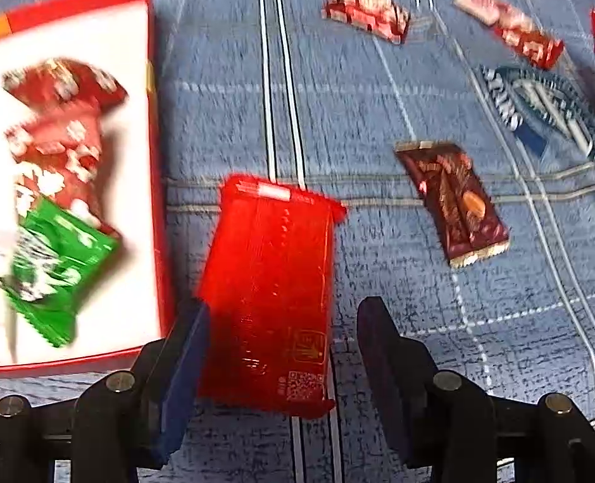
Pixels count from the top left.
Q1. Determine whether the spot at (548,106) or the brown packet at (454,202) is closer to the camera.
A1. the brown packet

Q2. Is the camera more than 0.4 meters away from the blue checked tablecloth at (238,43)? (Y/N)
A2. N

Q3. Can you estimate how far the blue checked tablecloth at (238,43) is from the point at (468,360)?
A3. 0.245 meters

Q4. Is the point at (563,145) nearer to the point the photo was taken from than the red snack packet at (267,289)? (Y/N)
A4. N

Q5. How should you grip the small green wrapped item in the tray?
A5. Gently, without tearing the wrapper

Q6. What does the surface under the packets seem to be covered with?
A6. Denim-look fabric or printed cloth

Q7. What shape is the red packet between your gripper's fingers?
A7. Roughly rectangular

